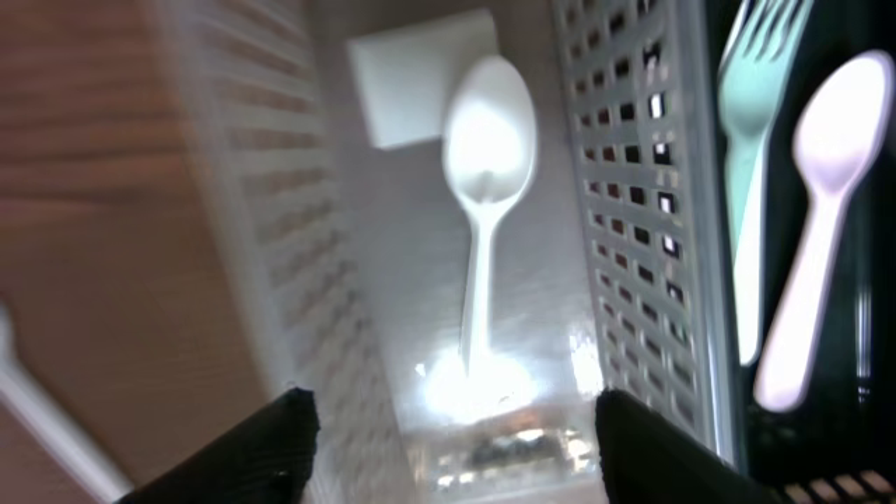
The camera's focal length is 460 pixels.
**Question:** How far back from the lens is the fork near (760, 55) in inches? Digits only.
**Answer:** 7.2

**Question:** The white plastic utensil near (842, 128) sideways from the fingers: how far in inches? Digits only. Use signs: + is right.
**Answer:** +6.6

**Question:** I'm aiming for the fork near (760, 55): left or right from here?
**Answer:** right

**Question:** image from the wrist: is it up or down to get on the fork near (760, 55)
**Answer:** up

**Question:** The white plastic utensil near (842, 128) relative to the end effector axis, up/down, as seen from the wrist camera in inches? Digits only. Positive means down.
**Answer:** -1.4

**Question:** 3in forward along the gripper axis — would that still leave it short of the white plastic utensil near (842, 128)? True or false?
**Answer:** true

